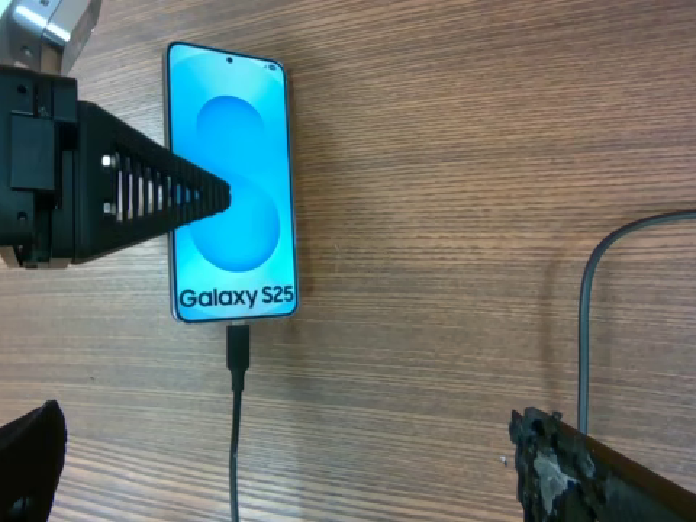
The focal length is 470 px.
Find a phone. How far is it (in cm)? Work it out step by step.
Position in the image: (226, 110)
Opposite edges: (225, 50), (235, 317)
Apparent size = sqrt((235 - 225)**2 + (317 - 50)**2) = 267 px
True size ~ 14.3 cm
Depth = focal length * true size / apparent size = 470 * 14.3 / 267 = 25.2 cm
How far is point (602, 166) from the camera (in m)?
0.221
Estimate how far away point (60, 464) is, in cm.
9.3
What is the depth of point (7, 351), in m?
0.358
